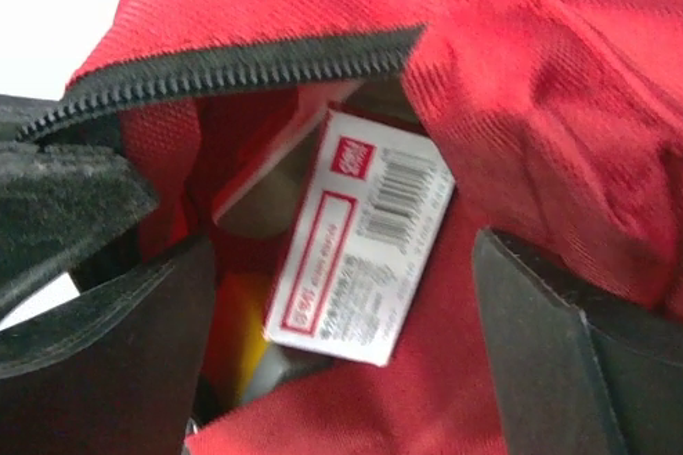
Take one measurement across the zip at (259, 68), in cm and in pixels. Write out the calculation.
True span ≈ 5.7 cm
Endpoints: (56, 106), (415, 40)
Span in the image = √((415 - 56)² + (106 - 40)²) = 365 px
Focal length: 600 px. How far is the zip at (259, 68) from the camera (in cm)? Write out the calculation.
Distance from the camera = focal length · true span / span in the image = 600 · 5.7 / 365 = 9.4 cm
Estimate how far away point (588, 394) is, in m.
0.078
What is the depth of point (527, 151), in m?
0.096
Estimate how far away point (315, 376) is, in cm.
17.7
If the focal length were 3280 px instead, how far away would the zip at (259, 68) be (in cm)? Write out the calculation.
Distance from the camera = focal length · true span / span in the image = 3280 · 5.7 / 365 = 51.2 cm
